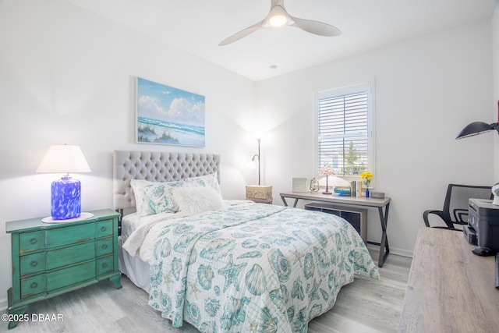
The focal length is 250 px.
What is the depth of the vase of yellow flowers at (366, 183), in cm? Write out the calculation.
Endpoints: (363, 172), (369, 197)
Actual size ≈ 35.5 cm
Apparent size = √((369 − 363)² + (197 − 172)²) = 26 px
Distance from the camera = focal length × actual size / apparent size = 250 × 35.5 / 26 = 341.3 cm
